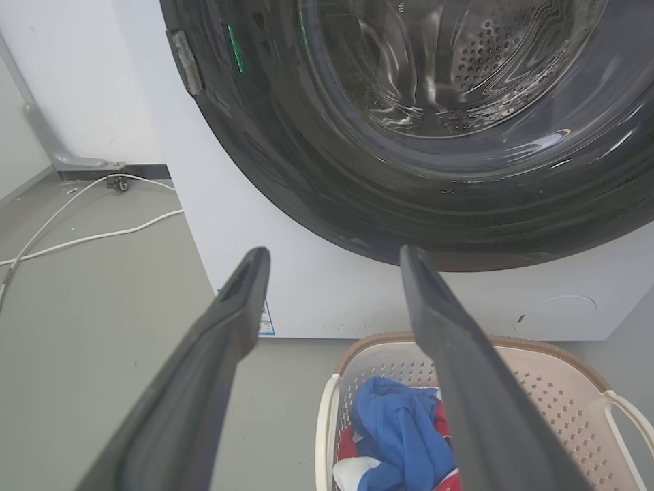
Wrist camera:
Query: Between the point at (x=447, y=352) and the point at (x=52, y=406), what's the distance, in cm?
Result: 68.5 centimetres
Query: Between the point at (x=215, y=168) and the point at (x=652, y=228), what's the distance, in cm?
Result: 50.1 centimetres
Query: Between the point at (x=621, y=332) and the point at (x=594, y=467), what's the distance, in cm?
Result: 33.1 centimetres
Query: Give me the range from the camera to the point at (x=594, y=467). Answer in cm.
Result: 33.7 centimetres
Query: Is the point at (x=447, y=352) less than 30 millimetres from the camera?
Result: No
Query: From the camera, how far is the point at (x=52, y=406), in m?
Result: 0.526 metres
